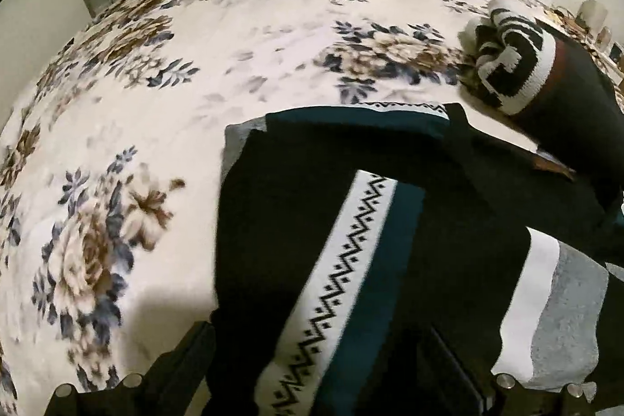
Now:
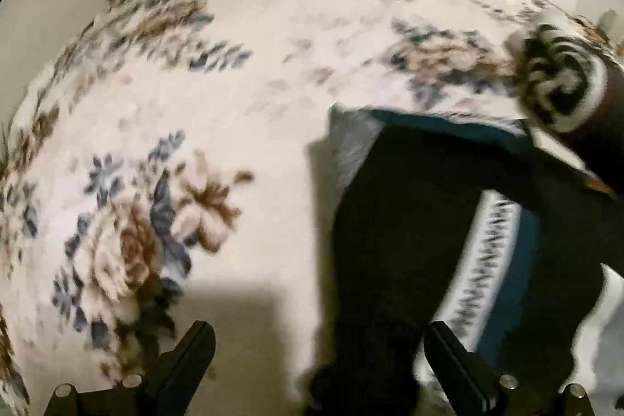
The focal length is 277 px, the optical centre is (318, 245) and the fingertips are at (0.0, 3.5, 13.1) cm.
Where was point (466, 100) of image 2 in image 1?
[397, 91]
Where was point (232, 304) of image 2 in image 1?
[162, 294]
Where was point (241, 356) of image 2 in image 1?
[168, 339]
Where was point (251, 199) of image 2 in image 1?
[182, 202]
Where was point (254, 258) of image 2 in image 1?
[180, 254]
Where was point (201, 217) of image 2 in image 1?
[143, 221]
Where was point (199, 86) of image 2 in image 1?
[153, 102]
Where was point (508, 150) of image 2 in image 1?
[431, 135]
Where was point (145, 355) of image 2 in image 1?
[99, 341]
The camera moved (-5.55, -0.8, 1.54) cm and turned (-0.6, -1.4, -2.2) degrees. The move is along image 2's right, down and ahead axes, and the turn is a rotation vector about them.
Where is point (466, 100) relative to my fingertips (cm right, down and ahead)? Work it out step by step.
Same point in image 1: (397, 91)
Lens distortion: too large to triangulate
Estimated depth ~ 22.1 cm
Right of the camera ~ 14.9 cm
Down from the camera ~ -14.6 cm
Offset = (right, down, depth) - fingertips = (14.9, -14.6, 22.1) - (0.0, 3.5, 13.1) = (14.9, -18.1, 9.0) cm
Between the fingers? no
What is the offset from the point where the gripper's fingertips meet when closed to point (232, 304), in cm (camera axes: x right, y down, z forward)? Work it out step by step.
Same point in image 1: (162, 294)
Lens distortion: too large to triangulate
Estimated depth ~ 16.1 cm
Right of the camera ~ -5.3 cm
Down from the camera ~ 3.6 cm
Offset = (right, down, depth) - fingertips = (-5.3, 3.6, 16.1) - (0.0, 3.5, 13.1) = (-5.3, 0.1, 3.0) cm
Between the fingers? no
